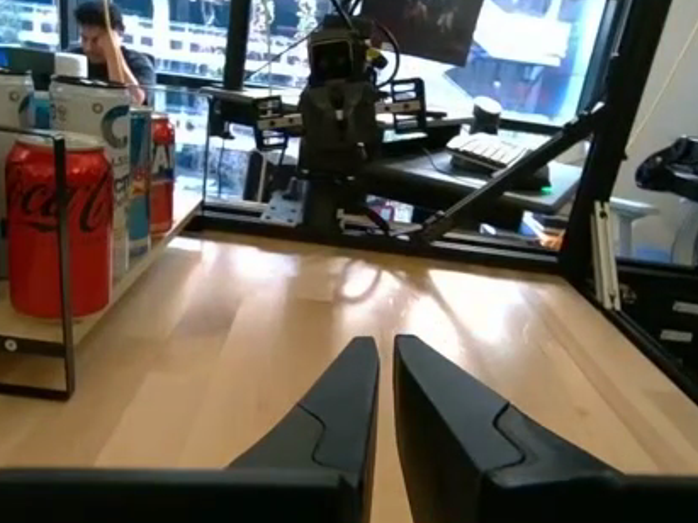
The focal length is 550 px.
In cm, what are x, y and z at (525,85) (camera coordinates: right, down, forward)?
(117.3, -117.1, 369.6)

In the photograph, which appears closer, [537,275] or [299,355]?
[299,355]

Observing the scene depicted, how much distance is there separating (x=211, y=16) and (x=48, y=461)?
347.5 centimetres

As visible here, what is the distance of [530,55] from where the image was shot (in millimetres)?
3638

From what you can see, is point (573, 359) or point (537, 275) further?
point (537, 275)

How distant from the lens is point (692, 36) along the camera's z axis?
130.35 inches

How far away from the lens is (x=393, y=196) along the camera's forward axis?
1.031 meters

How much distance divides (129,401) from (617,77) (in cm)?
67.3

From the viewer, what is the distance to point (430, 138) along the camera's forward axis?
131.6 cm

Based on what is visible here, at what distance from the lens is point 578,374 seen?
1.693 feet

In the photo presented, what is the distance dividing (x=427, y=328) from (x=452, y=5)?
3.225 feet

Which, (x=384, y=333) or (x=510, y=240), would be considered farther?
(x=510, y=240)

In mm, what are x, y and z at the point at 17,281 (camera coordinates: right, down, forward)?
(-218, 13, 353)

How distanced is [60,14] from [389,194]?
3.124m

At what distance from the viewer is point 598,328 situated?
0.633m

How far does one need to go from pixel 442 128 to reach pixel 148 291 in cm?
98.0

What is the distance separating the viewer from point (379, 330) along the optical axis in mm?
538

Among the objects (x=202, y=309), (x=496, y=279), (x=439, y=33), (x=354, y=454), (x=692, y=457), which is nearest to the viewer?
(x=354, y=454)

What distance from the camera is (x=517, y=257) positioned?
0.785 metres

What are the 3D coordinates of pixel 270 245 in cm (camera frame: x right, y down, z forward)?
(-10.4, -2.1, 72.3)

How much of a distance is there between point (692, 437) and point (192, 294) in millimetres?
457

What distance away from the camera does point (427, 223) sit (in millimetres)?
765

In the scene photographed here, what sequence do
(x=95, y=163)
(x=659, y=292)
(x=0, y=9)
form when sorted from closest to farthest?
(x=95, y=163), (x=659, y=292), (x=0, y=9)
